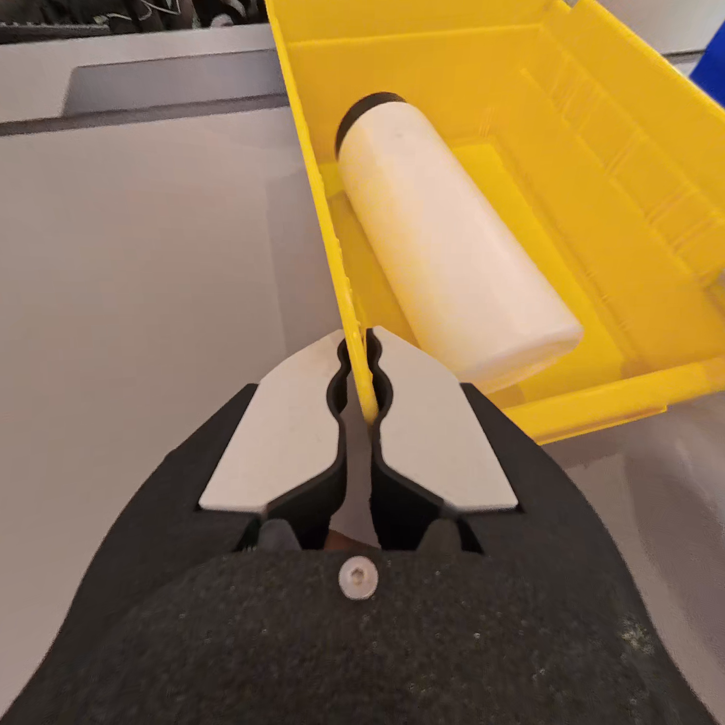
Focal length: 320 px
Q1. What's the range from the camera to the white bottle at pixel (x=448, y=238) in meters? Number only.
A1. 0.168

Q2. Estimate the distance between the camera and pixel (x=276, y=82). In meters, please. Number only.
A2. 0.346

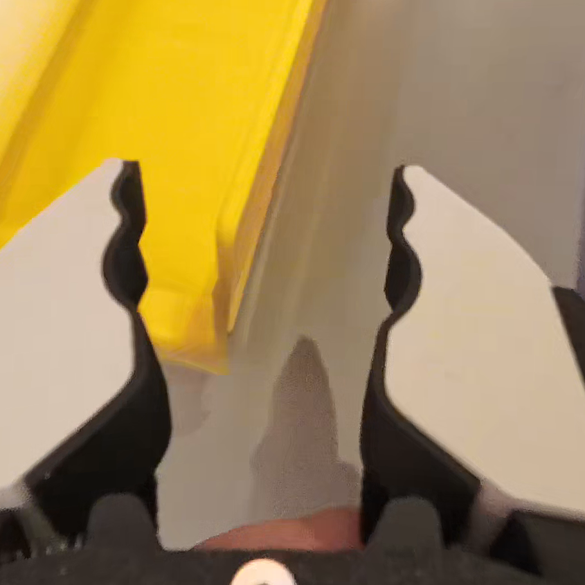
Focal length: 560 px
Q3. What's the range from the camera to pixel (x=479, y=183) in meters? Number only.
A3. 0.231

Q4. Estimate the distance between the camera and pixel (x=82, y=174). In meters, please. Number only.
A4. 0.231

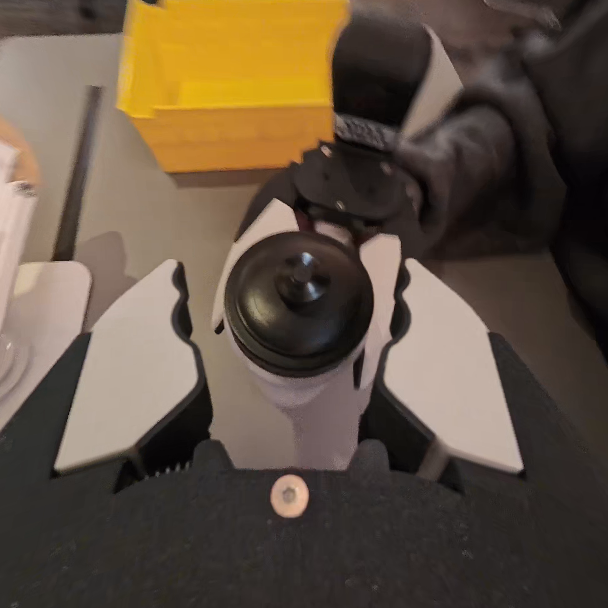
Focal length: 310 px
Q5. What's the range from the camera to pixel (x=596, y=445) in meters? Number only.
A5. 0.319

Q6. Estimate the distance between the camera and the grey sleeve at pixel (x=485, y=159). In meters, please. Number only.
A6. 0.310

